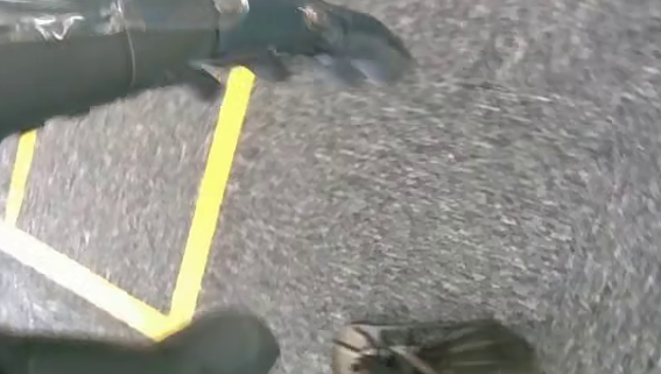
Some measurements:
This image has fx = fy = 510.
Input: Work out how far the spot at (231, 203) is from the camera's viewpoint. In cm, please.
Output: Looks like 74.4 cm.
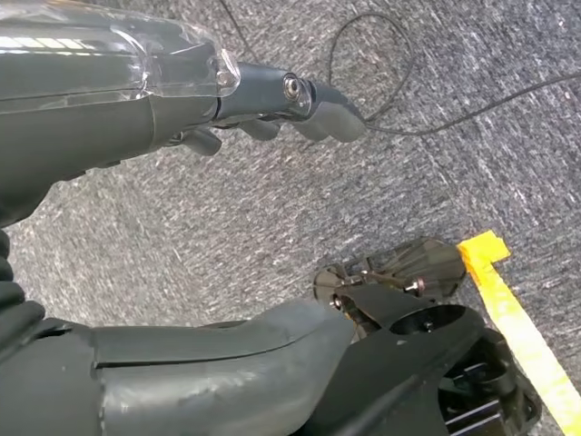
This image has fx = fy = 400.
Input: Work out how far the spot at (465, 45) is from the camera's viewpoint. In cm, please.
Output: Looks like 58.3 cm.
